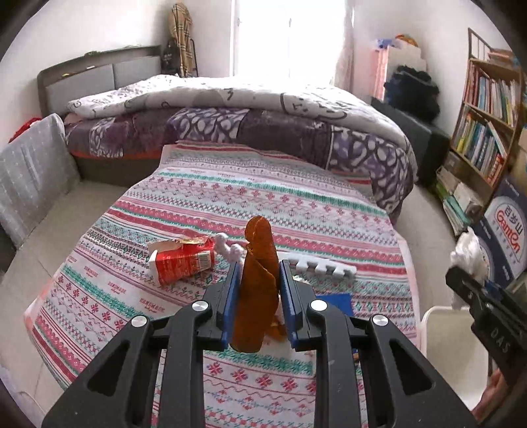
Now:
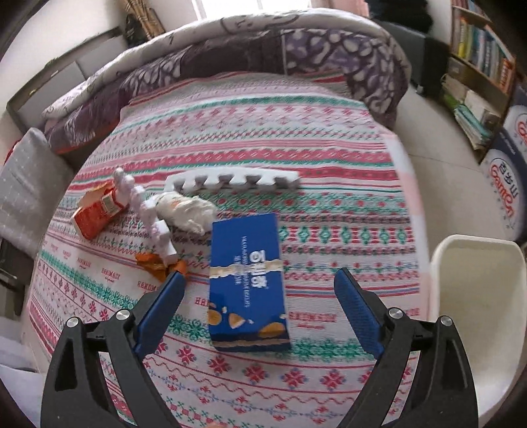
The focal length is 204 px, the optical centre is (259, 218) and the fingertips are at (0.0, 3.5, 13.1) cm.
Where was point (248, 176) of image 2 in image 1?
[326, 266]
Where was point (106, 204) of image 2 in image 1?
[201, 261]
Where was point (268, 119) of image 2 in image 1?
[328, 218]
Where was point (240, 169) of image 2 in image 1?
[317, 259]
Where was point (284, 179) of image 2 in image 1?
[348, 271]
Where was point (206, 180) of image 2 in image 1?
[297, 263]
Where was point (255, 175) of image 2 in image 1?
[331, 266]
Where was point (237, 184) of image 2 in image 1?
[320, 271]
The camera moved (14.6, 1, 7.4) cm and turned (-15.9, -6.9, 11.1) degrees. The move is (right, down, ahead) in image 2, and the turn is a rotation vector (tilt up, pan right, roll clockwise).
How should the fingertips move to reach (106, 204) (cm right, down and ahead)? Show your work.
In image 1: (201, 261)
Lens distortion: too large to triangulate
Estimated depth ≈ 19.5 cm
Right of the camera ≈ -18.6 cm
Down from the camera ≈ -1.7 cm
Offset = (right, down, depth) - fingertips = (-18.6, -1.7, 19.5) - (0.0, 3.5, 13.1) = (-18.6, -5.2, 6.4) cm
Would the fingertips close on that exact spot? no
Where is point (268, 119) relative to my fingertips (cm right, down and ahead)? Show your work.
In image 1: (328, 218)
Lens distortion: small
Corrected for the turn = (328, 218) rotated by (15.9, 6.9, -11.1) degrees = (354, 141)
Parallax in x = 354 - 268 = 86 px
Pixels from centre = 354 - 259 = 95 px
Depth = (focal length · move right - pixels from centre · move ahead) / parallax = (204 · 14.6 - 95 · 7.4) / 86 = (2978.4 - 703) / 86 = 2275.4 / 86 = 26.5 cm
Right of the camera ≈ 1.3 cm
Down from the camera ≈ -14.0 cm
Offset = (right, down, depth) - fingertips = (1.3, -14.0, 26.5) - (0.0, 3.5, 13.1) = (1.3, -17.5, 13.4) cm
Would the fingertips close on that exact spot? no
